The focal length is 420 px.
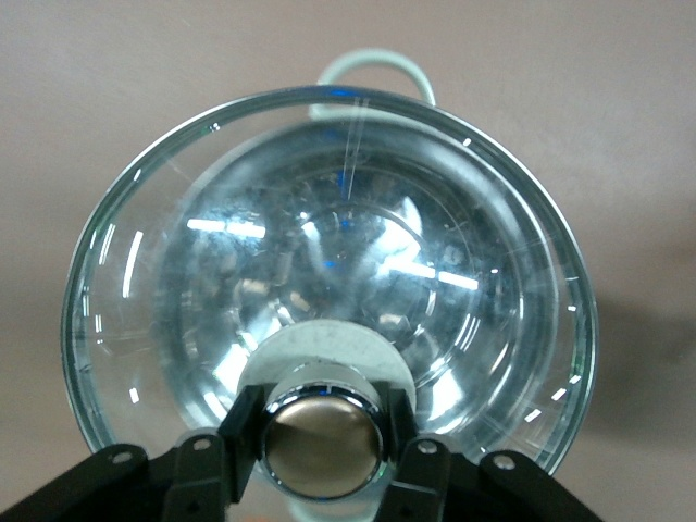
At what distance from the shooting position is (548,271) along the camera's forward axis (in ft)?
0.635

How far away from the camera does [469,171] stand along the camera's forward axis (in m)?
0.183

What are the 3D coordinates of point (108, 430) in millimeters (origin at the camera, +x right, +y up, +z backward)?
(-116, -79, -200)

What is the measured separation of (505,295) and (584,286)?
0.115 feet

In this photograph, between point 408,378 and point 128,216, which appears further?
point 128,216

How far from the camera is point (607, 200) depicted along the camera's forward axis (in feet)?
1.207

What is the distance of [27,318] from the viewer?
1.255 ft

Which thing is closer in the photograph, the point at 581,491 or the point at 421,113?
the point at 421,113

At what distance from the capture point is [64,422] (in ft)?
1.319

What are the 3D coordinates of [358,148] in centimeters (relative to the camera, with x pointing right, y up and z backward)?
(0.3, 5.4, -19.4)

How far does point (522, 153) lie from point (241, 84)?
0.798ft

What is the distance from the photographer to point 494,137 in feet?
1.170

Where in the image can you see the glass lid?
(326, 283)

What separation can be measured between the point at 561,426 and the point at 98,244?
234 millimetres

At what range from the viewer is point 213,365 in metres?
0.205

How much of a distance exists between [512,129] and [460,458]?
12.23 inches

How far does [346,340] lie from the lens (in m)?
0.159

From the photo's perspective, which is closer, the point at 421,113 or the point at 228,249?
the point at 421,113
